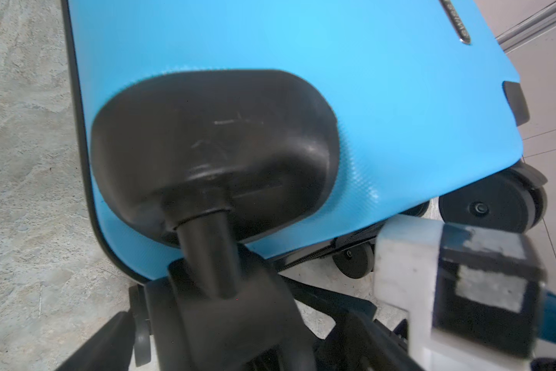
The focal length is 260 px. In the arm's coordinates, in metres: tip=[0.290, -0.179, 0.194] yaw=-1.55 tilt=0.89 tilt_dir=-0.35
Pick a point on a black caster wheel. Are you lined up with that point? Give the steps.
Black caster wheel: pixel (348, 264)
Where the gripper would land if lowered vertically: (159, 294)
Error right in the image ~ 0.225 m
Error up in the image ~ 0.025 m
Image right, in the arm's axes = (cos(yaw), sin(yaw)) = (cos(-1.55), sin(-1.55)) = (0.021, -1.000)
Image up, in the arm's axes = (-sin(yaw), cos(yaw)) = (1.000, 0.021)
Move = error right * image right + error up * image up = 0.225 * (0.021, -1.000) + 0.025 * (1.000, 0.021) = (0.030, -0.224) m
New position = tip + move = (0.290, -0.179) + (0.030, -0.224) = (0.320, -0.403) m
Distance to move = sqrt(0.030**2 + (-0.224)**2) = 0.226 m
Lined up (within 0.02 m)? 0.226 >= 0.02, so no
